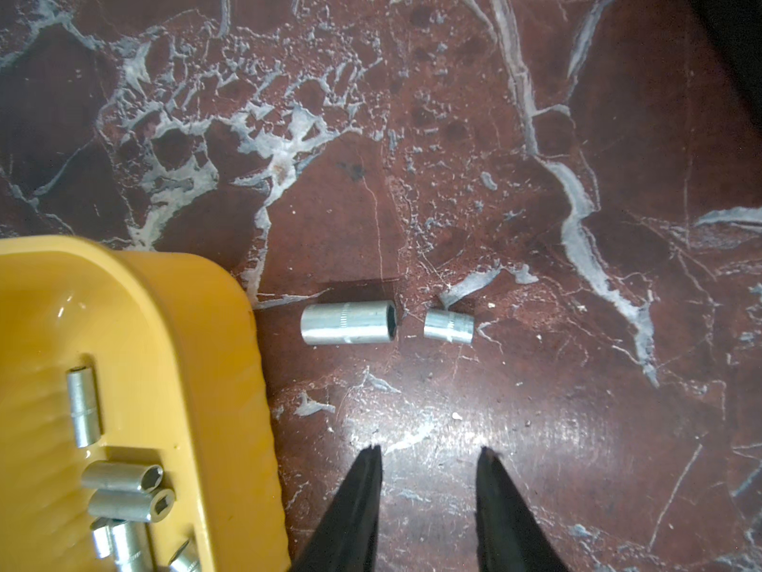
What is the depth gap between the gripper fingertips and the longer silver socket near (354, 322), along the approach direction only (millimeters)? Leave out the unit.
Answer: 71
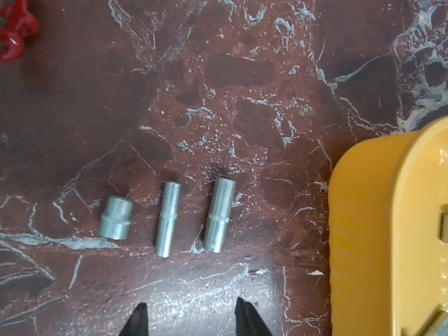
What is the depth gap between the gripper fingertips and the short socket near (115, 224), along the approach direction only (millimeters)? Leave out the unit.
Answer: 57
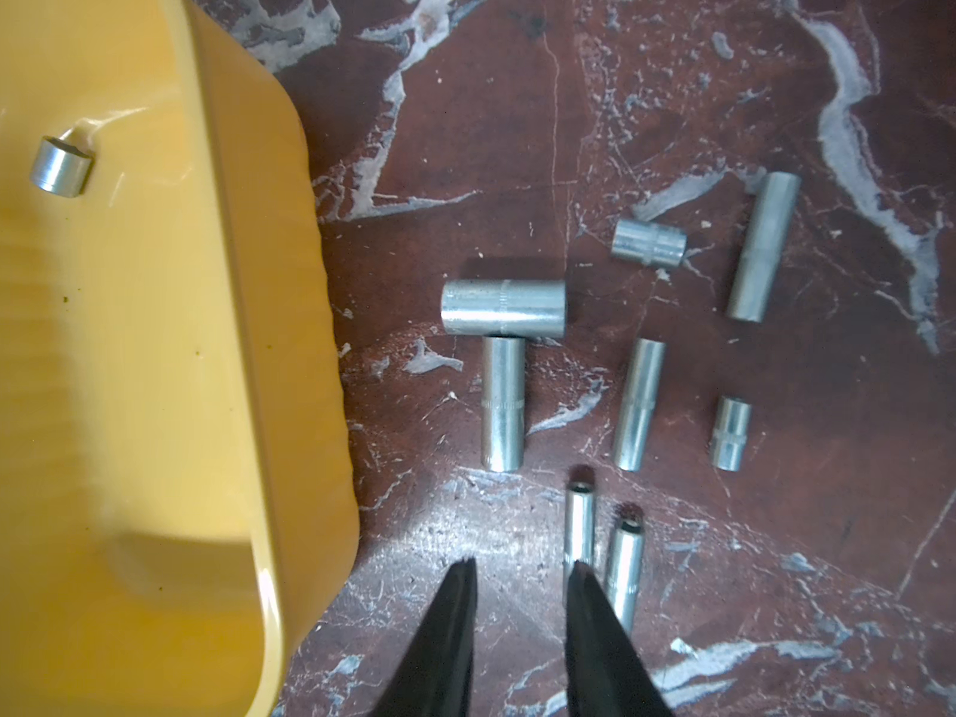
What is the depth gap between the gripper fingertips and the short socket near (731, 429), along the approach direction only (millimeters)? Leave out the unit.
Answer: 57
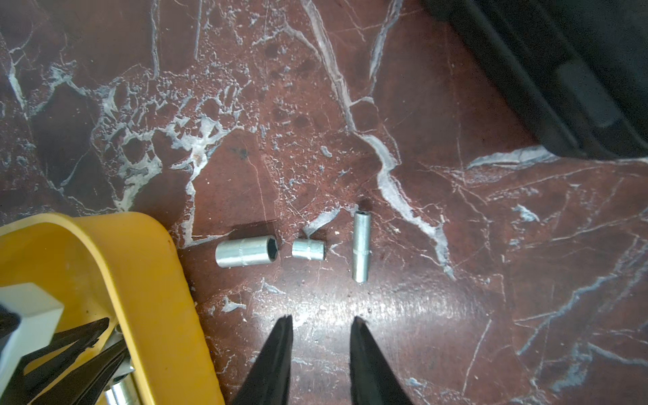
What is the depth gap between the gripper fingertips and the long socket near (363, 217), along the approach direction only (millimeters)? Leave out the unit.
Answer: 75
